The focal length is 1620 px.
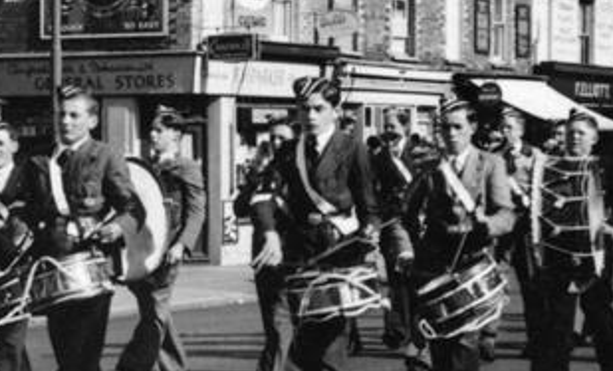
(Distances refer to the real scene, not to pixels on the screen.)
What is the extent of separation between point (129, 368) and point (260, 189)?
1.62 metres

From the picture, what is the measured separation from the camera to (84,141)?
8799 mm

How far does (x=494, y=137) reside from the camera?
43.6ft

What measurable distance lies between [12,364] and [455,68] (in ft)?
90.3

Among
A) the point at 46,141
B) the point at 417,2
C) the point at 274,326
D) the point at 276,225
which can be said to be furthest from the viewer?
the point at 417,2

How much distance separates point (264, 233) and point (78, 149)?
1566 millimetres

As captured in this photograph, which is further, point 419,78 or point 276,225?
point 419,78

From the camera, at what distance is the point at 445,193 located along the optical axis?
9.63m

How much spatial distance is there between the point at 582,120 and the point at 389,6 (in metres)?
22.5

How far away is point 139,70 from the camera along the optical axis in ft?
95.1

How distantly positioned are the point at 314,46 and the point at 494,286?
2175 centimetres

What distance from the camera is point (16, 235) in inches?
412

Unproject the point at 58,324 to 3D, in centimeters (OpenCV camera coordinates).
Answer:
(-133, 75, 866)

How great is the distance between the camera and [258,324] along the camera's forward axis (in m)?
17.5

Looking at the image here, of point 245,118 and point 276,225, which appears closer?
point 276,225

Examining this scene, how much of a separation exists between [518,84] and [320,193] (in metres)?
31.1

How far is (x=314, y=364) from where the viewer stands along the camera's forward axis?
327 inches

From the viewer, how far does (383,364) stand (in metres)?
13.7

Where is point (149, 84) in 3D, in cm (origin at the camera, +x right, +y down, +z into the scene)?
(-280, -181, 2894)

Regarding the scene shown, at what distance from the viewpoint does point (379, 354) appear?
14.4 m

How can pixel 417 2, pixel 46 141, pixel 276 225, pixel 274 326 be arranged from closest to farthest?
pixel 276 225 < pixel 274 326 < pixel 46 141 < pixel 417 2

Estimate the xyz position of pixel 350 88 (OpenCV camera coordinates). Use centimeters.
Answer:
(86, -193, 3241)

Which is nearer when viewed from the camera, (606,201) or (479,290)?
(479,290)
